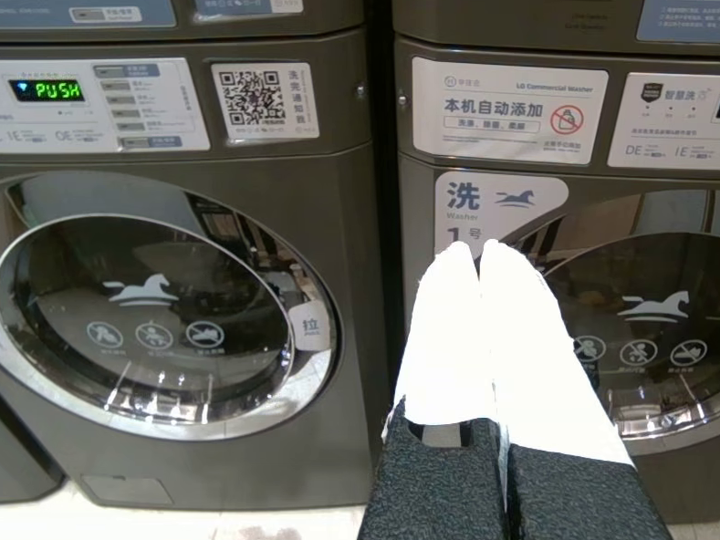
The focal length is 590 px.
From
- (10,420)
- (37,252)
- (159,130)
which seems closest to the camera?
(159,130)

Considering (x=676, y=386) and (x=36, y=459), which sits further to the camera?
(x=36, y=459)

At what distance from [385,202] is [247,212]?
0.178m

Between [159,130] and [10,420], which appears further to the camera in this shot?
[10,420]

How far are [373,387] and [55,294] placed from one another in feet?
1.635

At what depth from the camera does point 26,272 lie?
0.867 meters

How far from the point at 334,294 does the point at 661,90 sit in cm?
49.2

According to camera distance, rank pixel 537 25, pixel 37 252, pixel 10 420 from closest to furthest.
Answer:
pixel 537 25 < pixel 37 252 < pixel 10 420

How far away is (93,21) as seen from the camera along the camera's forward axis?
0.605 metres

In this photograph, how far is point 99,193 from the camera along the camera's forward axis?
0.755 meters

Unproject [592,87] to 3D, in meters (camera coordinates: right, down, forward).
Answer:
(0.231, -0.182, 0.572)

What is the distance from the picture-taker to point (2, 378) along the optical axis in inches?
40.46

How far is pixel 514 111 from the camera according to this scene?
1.989 ft

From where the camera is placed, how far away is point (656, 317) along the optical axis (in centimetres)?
79.5

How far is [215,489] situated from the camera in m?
1.233

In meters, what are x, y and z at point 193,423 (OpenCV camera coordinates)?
(-0.283, 0.267, 1.065)

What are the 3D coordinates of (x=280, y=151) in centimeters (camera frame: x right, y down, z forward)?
(-8.8, -13.4, 70.0)

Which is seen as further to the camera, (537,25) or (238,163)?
(238,163)

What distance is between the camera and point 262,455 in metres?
1.138

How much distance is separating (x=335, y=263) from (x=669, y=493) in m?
0.813

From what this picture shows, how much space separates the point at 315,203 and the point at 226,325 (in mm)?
275

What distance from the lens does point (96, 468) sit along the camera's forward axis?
1207 mm

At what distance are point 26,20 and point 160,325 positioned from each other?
447mm
